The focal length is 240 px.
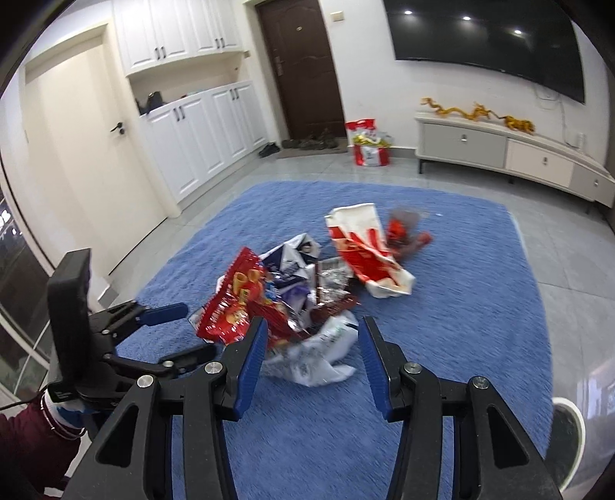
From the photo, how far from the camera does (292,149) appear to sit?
2.42 metres

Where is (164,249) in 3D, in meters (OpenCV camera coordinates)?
(-1.040, -0.091, 1.439)

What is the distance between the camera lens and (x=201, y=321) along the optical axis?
0.17 metres

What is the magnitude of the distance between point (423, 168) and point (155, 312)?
178.6 cm

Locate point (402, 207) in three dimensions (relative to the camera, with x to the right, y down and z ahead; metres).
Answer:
(0.146, -0.089, 0.357)

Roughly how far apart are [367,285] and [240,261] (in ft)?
0.42

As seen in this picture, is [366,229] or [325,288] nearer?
[325,288]

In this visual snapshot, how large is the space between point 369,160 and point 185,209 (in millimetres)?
1591

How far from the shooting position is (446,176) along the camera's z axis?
4.506 ft

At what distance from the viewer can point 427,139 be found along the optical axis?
1253 mm

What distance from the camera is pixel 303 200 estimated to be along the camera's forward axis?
439mm

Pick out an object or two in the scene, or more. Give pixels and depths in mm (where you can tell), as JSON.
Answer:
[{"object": "blurred red wrapper", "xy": [404, 231], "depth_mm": 241}, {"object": "white plastic bag", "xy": [319, 358], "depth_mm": 188}, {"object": "dark red sleeve", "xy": [27, 446]}]

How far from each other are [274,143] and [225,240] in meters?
2.50

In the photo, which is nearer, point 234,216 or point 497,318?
point 497,318

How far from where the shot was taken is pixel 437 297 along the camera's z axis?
229 millimetres

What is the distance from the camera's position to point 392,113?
4.805 ft

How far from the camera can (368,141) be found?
1538mm

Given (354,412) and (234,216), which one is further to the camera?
(234,216)
